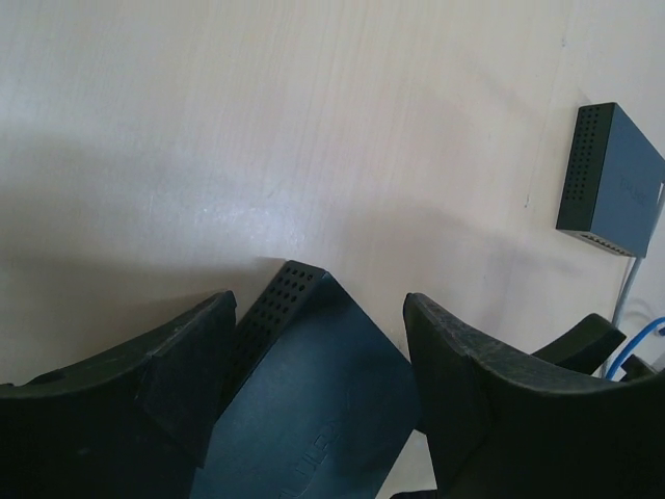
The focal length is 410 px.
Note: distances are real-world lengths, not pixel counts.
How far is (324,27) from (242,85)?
46mm

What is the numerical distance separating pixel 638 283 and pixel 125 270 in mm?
548

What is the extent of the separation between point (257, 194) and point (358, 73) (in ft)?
0.239

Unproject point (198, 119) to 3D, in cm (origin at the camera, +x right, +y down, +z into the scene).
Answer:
(-4.6, -4.6, 13.7)

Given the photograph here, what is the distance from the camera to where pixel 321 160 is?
171 millimetres

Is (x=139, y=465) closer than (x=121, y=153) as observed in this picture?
Yes

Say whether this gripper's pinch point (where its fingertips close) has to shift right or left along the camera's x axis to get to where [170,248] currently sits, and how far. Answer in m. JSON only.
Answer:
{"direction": "left", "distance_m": 0.050}

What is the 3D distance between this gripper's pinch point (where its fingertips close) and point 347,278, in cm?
4.1

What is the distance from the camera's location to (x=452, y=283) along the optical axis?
0.241m

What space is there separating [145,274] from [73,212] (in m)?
0.028

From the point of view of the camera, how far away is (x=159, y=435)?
86 mm

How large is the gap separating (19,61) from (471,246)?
0.224 m

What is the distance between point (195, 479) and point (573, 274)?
1.142 ft

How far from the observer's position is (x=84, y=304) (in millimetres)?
123

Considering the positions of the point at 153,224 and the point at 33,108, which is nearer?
the point at 33,108

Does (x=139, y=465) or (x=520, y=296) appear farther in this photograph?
(x=520, y=296)

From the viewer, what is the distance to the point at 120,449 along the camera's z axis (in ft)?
0.231

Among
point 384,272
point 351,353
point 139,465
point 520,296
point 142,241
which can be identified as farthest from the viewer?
point 520,296

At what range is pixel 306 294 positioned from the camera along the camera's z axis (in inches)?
5.70

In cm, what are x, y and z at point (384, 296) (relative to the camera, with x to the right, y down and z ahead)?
(2.5, 2.1, 20.6)

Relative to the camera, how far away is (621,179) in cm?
32.5

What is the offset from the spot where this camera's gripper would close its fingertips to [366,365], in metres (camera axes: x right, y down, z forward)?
(0.019, 0.029, 0.019)

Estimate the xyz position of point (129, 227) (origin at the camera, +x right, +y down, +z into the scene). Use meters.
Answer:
(-0.065, -0.009, 0.128)

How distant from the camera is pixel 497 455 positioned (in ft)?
0.223

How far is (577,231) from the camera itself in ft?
1.021

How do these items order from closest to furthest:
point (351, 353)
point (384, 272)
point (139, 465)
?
point (139, 465) < point (351, 353) < point (384, 272)

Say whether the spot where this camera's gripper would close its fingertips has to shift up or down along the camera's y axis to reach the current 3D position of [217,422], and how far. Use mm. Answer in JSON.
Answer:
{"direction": "down", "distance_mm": 37}
